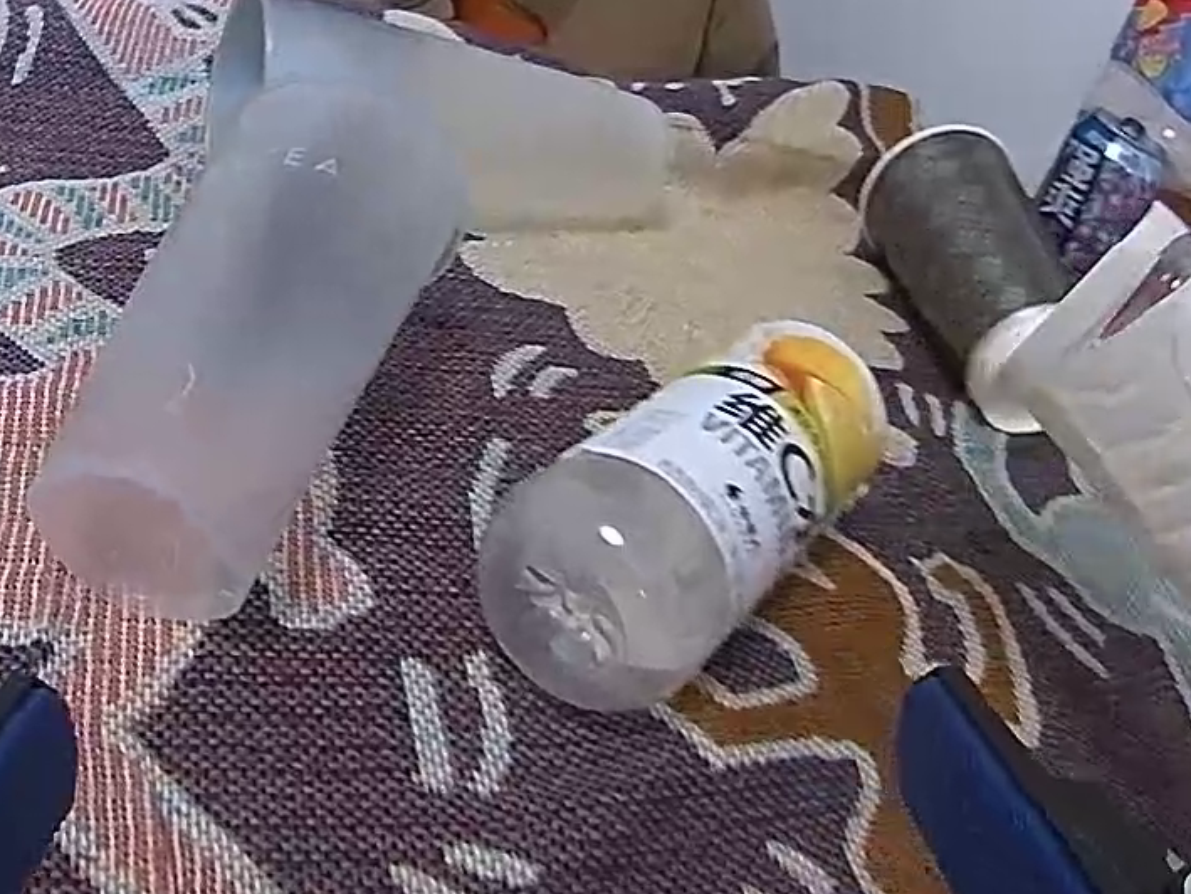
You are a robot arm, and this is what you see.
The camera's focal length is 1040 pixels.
- Hey, can you tell me if the frosted cup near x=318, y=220 is narrower than 40 millimetres?
- Nope
- Tell me: right or left, which way does the frosted cup have to move to be centred across the width of the photo?
- Right
